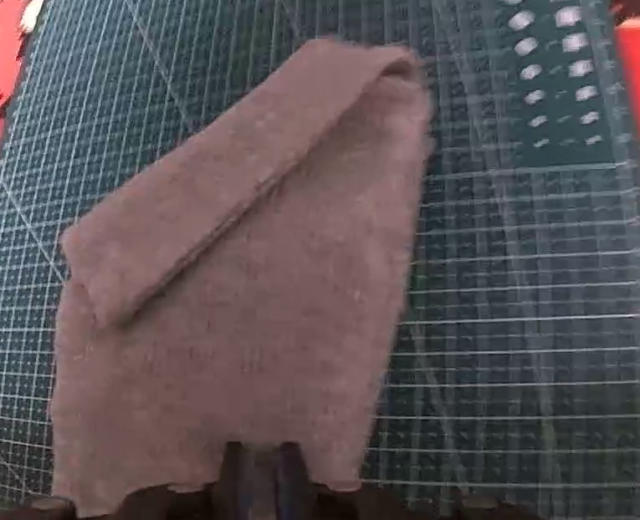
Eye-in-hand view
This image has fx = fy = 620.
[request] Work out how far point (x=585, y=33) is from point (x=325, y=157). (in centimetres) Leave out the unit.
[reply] 11.8
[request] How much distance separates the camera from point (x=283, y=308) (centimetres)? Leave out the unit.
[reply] 18.3
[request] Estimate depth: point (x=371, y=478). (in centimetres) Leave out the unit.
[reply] 19.0
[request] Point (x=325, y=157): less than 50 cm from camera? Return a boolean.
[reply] true
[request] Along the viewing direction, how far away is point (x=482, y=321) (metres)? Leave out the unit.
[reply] 0.195
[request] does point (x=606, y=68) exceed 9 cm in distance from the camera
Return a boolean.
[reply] true
